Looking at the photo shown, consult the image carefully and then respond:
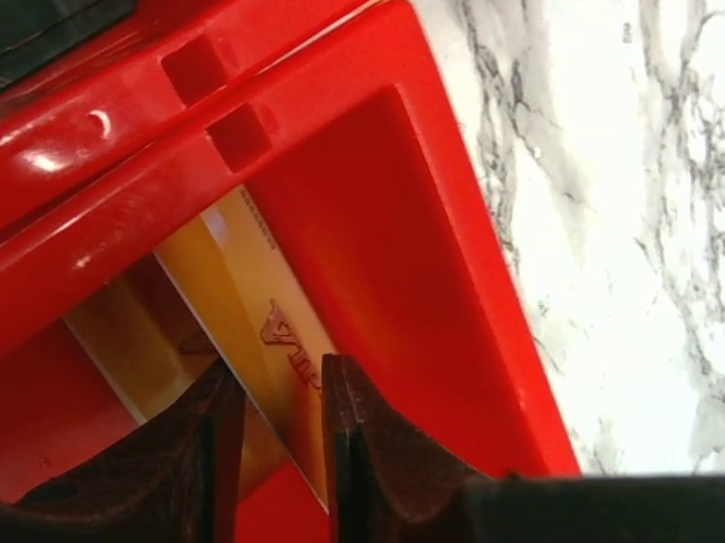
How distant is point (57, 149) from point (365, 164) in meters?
0.055

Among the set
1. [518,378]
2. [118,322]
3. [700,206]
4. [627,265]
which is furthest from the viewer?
[700,206]

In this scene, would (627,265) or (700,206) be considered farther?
(700,206)

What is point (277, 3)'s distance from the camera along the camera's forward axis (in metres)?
0.085

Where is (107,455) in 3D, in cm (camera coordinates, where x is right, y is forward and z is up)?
(-3.5, 8.5, -2.5)

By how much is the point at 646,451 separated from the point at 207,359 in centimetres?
23.1

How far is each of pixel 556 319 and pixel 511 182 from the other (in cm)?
6.0

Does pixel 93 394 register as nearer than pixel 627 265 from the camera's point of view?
Yes

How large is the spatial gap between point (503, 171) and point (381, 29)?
5.48 inches

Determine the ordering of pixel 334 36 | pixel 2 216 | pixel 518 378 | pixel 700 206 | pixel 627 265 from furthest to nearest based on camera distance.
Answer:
pixel 700 206 > pixel 627 265 > pixel 518 378 > pixel 334 36 > pixel 2 216

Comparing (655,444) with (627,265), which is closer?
(627,265)

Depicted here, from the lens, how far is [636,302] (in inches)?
11.06

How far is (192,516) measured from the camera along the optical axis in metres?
0.079

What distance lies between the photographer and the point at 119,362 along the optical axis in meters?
0.152

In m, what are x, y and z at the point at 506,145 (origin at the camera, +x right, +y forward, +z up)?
(0.048, 0.223, 0.043)

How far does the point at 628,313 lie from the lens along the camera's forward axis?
0.279 m

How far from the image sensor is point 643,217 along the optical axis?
0.900ft

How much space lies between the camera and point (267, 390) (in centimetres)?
12.7

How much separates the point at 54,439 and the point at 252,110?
4.25 inches

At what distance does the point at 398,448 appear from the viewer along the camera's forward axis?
0.089 m

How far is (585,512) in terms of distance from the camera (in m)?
0.033

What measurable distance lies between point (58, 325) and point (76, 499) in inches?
3.51

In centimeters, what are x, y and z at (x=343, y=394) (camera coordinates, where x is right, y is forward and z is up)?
(-0.4, 11.2, -2.2)
